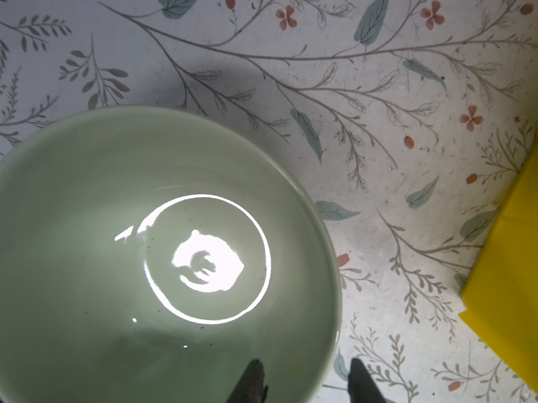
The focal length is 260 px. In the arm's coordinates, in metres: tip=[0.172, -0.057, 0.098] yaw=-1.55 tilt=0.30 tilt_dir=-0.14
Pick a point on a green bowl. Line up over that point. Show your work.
Green bowl: pixel (148, 260)
Where the gripper would land: (294, 279)
Offset right in the image ~ -0.090 m
Offset up in the image ~ 0.019 m
Image right, in the arm's axes = (cos(yaw), sin(yaw)) = (cos(-1.55), sin(-1.55)) = (0.021, -1.000)
Image up, in the arm's axes = (-sin(yaw), cos(yaw)) = (1.000, 0.021)
Move = offset right * image right + offset up * image up = -0.090 * (0.021, -1.000) + 0.019 * (1.000, 0.021) = (0.017, 0.090) m
Goal = tip + move = (0.172, -0.057) + (0.017, 0.090) = (0.189, 0.033) m
Distance to move = sqrt(0.017**2 + 0.090**2) = 0.092 m
Already lined up (within 0.02 m)? 0.092 >= 0.02, so no
